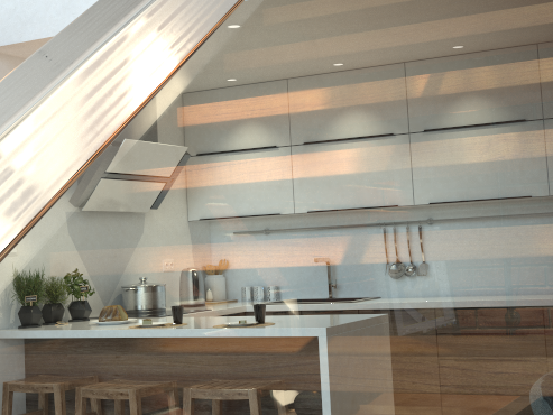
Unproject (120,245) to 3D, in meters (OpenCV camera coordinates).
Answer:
(-0.04, 0.01, 0.28)

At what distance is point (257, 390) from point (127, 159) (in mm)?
105

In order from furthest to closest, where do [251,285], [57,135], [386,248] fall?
[386,248] → [251,285] → [57,135]

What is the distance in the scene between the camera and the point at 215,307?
325 mm

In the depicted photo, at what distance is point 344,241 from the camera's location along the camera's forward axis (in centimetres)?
43

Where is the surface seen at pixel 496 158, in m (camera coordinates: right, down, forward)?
(0.15, -0.03, 0.67)

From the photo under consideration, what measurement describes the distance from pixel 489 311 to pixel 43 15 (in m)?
4.97

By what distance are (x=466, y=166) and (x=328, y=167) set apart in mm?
208

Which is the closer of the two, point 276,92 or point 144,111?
point 144,111

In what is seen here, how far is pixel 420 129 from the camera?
20.8 inches

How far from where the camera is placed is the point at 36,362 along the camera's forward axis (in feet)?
0.80

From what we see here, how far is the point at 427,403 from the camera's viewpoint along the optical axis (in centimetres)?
51

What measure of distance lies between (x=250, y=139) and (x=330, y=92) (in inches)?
3.1

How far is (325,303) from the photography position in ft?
1.32

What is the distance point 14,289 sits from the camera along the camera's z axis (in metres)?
0.24

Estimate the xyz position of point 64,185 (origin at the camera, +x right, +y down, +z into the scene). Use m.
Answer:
(-0.05, -0.01, 0.25)

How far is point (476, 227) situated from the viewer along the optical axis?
2.01 ft

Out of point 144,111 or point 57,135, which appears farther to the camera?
point 144,111

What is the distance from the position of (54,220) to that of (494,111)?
0.47 metres

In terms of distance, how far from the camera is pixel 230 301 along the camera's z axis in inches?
13.2

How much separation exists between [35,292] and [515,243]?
50 centimetres

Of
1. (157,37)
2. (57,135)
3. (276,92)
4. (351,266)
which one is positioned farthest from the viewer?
(351,266)

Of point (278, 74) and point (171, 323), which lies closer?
point (171, 323)
